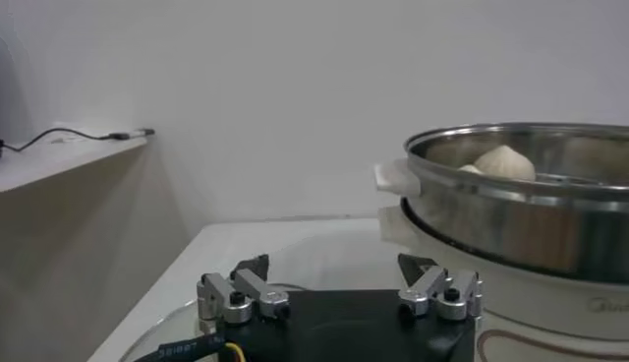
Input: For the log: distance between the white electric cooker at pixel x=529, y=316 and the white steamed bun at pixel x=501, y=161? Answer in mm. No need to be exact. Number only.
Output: 209
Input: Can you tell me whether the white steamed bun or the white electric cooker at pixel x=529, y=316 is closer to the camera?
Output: white electric cooker
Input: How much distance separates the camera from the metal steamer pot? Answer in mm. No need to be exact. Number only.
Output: 228
